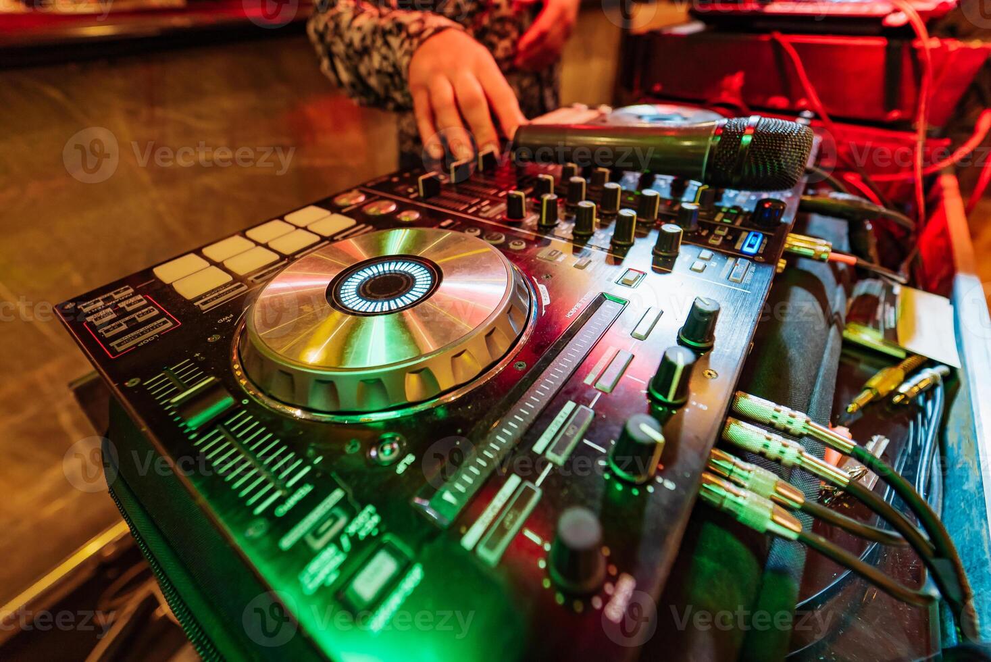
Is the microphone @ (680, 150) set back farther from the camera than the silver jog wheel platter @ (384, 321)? yes
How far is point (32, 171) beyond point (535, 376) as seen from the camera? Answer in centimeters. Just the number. 16.3
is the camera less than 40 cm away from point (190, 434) yes
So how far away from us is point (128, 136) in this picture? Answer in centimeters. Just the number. 42.9
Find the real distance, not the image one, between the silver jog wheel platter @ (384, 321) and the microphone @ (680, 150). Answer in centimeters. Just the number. 22.1
